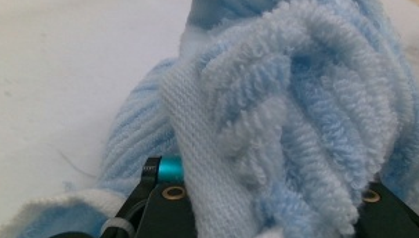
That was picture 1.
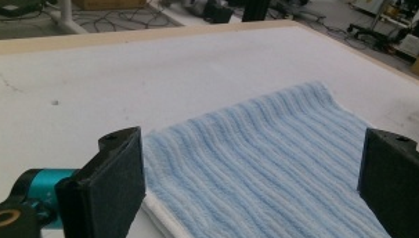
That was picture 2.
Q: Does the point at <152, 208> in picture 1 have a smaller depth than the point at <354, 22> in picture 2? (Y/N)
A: Y
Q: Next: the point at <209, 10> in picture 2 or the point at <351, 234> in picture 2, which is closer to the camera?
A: the point at <351, 234> in picture 2
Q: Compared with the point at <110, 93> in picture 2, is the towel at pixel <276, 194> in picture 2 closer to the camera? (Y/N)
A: Y
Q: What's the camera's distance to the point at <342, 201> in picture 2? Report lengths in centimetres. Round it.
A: 23 cm
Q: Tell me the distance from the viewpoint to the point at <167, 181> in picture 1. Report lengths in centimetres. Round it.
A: 9 cm
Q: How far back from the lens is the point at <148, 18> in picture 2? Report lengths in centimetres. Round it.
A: 231 cm
